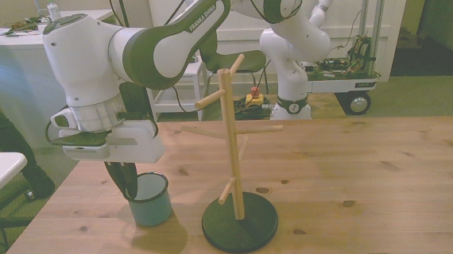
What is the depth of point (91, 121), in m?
0.511
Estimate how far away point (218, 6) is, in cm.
56.8
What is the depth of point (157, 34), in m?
0.471
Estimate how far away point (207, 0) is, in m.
0.546
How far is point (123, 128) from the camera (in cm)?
53.2
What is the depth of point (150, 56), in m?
0.464
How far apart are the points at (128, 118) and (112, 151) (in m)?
0.077
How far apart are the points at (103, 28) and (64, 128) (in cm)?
19.4
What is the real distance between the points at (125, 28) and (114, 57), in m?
0.060
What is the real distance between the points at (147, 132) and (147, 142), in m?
0.017
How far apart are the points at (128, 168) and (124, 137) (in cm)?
7.4
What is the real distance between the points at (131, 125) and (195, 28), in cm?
19.9
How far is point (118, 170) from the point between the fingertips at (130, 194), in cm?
6.3
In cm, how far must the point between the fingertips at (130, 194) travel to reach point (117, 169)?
6.6
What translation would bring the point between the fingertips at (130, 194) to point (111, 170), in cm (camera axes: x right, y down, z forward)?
-2.3, -5.3, -3.8
